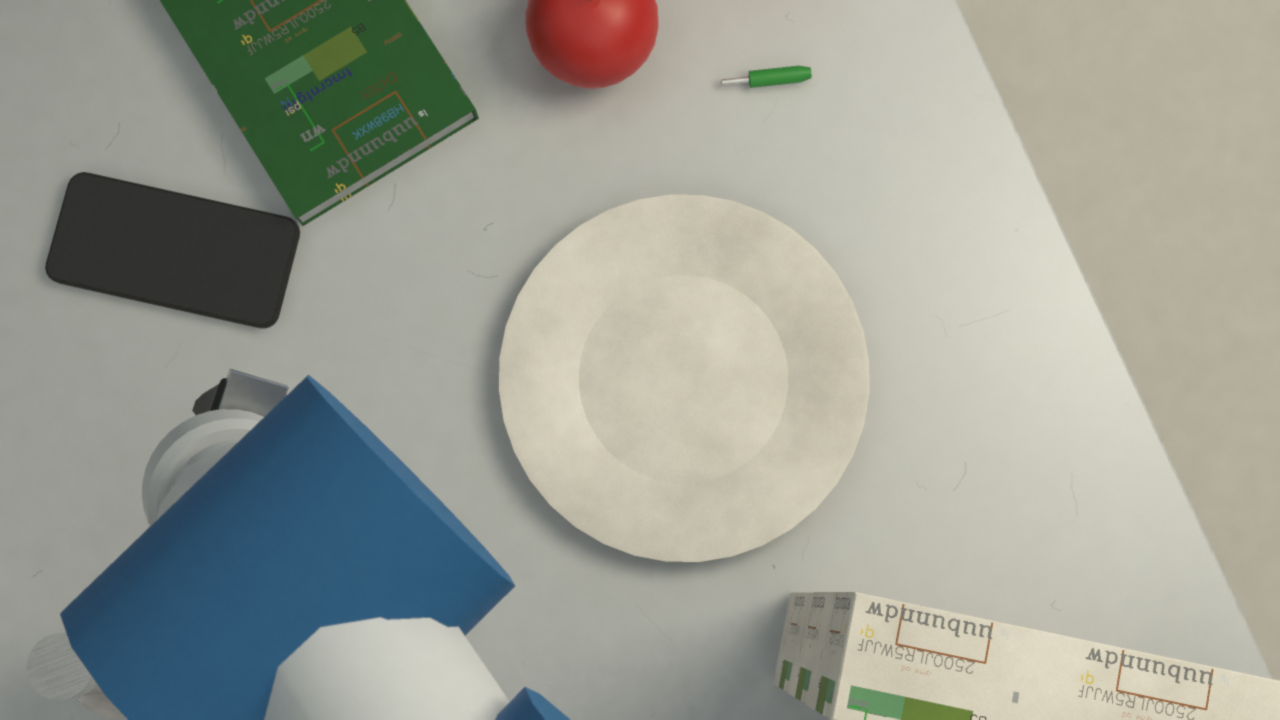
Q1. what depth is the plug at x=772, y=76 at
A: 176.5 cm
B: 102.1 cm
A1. B

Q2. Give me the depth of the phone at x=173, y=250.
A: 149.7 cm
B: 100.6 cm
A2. B

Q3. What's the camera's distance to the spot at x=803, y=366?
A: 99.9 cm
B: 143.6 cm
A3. A

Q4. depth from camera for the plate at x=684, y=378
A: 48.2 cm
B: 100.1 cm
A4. B

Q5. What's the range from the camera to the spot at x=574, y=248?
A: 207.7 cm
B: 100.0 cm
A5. B

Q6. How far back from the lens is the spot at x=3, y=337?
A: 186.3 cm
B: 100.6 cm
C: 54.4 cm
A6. B

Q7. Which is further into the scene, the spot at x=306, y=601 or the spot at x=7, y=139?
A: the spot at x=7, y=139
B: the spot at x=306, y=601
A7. A

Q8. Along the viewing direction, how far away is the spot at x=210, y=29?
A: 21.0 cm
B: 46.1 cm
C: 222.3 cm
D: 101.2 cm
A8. D

